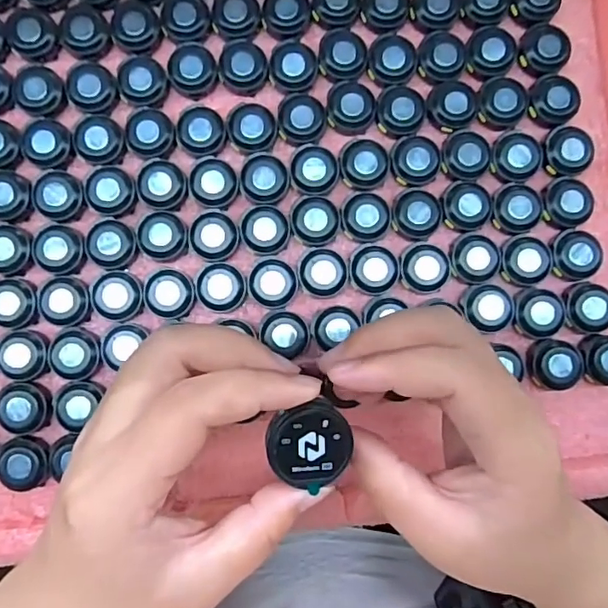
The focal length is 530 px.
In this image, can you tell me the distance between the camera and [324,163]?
0.313m

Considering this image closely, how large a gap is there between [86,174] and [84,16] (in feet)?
0.307

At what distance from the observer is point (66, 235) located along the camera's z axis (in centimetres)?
30.8

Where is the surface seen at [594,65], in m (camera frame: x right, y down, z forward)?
(0.182, -0.149, 0.329)

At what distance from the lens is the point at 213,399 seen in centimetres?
16.2

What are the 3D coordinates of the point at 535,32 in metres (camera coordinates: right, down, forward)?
(0.140, -0.164, 0.319)

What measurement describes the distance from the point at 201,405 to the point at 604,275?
0.924 ft

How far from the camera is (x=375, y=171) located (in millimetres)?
313

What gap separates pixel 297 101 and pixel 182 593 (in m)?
0.259

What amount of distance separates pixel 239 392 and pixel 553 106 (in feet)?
0.888

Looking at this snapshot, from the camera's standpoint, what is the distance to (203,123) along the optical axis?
312 millimetres

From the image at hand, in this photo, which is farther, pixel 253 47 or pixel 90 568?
pixel 253 47

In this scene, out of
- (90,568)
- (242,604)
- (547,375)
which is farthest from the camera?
(242,604)

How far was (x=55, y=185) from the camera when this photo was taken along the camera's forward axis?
0.308 metres

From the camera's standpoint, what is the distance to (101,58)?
1.062ft

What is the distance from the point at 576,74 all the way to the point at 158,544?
0.356 metres

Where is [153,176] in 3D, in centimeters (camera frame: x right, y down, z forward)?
(-8.9, -7.5, 31.0)

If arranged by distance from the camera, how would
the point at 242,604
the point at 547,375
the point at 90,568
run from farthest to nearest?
1. the point at 242,604
2. the point at 547,375
3. the point at 90,568

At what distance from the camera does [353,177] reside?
0.316 meters

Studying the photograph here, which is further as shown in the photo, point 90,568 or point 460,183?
point 460,183

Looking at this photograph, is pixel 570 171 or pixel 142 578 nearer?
pixel 142 578

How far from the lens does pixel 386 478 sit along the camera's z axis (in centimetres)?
19.2

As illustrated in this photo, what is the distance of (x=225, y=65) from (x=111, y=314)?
0.163 meters
